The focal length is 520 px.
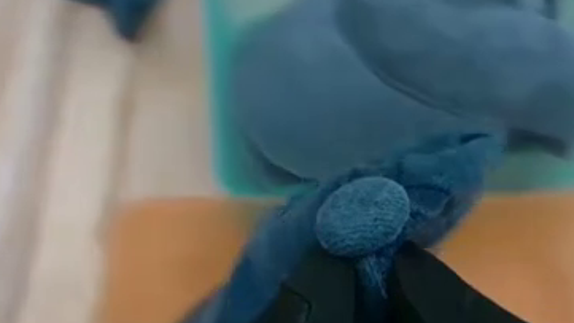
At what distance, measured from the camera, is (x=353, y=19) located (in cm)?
26.3

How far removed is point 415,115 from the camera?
254 mm

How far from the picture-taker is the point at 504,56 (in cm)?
23.2

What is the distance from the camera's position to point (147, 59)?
37.5 cm

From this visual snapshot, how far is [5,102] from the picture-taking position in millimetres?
364

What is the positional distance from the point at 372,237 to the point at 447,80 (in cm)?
17.5

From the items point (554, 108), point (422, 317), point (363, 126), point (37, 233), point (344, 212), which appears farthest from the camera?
point (37, 233)

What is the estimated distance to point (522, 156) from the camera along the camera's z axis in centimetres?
25.2

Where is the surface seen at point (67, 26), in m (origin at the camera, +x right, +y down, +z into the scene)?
(-0.167, -0.103, 0.394)

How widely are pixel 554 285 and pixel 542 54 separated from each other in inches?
4.89

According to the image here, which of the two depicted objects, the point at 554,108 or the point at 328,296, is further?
the point at 554,108

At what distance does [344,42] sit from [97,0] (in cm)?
22.3

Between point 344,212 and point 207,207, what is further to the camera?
point 207,207

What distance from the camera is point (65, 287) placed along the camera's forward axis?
0.30 meters

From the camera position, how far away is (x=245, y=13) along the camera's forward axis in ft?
1.11

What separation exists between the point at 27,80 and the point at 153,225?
7.46 inches

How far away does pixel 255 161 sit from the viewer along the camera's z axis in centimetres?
29.0

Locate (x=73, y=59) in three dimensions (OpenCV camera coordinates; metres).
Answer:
(-0.155, -0.075, 0.379)

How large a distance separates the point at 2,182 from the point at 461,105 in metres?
0.28

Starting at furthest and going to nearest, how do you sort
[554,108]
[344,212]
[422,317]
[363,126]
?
[363,126] > [554,108] > [344,212] > [422,317]

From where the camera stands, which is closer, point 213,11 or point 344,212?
point 344,212

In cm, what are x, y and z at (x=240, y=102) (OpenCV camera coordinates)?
(-2.6, -3.4, 29.4)

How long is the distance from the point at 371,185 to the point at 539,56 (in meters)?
0.17
